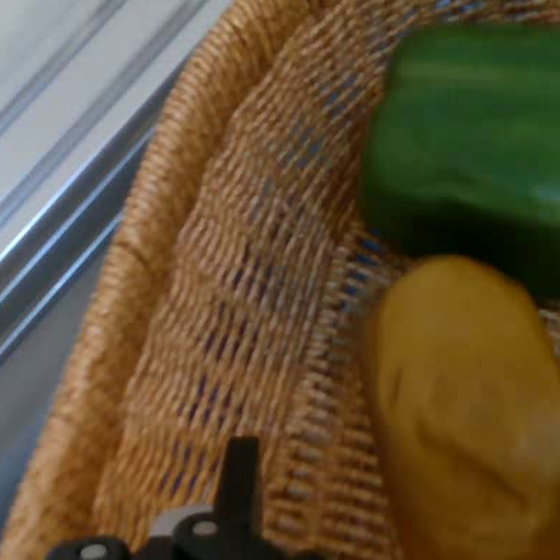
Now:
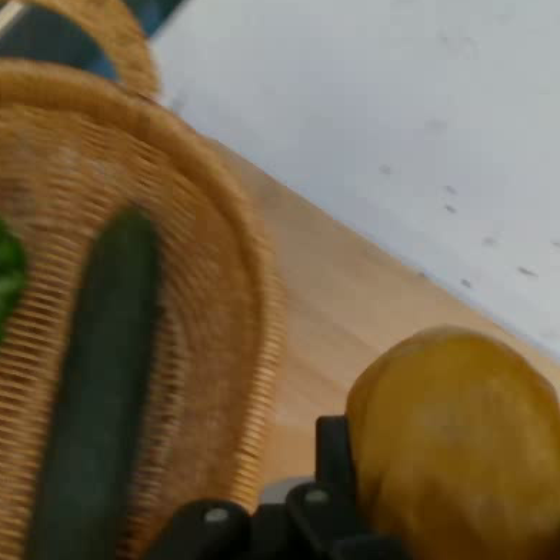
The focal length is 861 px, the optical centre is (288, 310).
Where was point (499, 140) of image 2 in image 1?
out of view
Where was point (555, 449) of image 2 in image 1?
out of view
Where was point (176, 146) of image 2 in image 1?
out of view
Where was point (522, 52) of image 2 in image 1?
out of view
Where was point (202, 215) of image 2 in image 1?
out of view
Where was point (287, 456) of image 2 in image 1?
out of view
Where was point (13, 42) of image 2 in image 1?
out of view
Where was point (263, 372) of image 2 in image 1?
out of view
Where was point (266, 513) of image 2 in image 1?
on the gripper
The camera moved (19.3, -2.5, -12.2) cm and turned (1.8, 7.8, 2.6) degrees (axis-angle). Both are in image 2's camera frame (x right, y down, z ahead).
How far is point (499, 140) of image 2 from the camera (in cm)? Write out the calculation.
Same point in image 1: out of view, so can't triangulate
Depth by eye ≈ 46.9 cm
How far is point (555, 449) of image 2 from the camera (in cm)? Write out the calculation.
Same point in image 1: out of view, so can't triangulate
Depth by eye ≈ 15.2 cm
